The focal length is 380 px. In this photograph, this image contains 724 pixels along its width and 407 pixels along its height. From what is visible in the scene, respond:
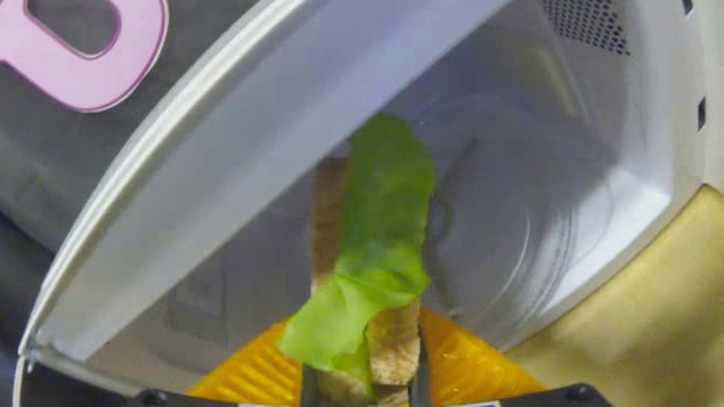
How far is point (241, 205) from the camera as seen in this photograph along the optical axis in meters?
0.09

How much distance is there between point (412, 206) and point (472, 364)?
0.06 m

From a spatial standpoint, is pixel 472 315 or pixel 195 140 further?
pixel 472 315

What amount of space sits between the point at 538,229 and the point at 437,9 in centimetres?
18.9

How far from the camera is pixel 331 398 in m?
0.10

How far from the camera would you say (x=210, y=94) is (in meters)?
0.07

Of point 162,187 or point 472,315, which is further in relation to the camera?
point 472,315

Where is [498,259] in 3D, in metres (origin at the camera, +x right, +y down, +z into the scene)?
(0.086, 0.042, 0.219)

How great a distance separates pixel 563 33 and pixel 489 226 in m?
0.14

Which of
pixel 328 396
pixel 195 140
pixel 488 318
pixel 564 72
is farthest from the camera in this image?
pixel 488 318

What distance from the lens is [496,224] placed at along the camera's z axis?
231 millimetres

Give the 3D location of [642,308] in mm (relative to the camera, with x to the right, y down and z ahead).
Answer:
(184, 88, 180)

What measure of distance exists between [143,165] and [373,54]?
0.06 m

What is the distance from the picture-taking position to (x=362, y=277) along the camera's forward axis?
0.354 ft

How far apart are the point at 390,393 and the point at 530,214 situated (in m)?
0.17

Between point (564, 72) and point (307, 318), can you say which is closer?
point (307, 318)

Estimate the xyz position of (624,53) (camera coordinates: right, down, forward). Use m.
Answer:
(0.116, -0.069, 0.116)

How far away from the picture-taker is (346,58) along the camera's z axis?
0.07m

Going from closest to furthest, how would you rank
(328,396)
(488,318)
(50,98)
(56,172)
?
(328,396), (488,318), (50,98), (56,172)

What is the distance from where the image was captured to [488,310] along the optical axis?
209 millimetres

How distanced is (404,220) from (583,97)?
0.15m

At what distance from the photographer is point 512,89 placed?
241mm

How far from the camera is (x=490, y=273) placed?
21.8 centimetres
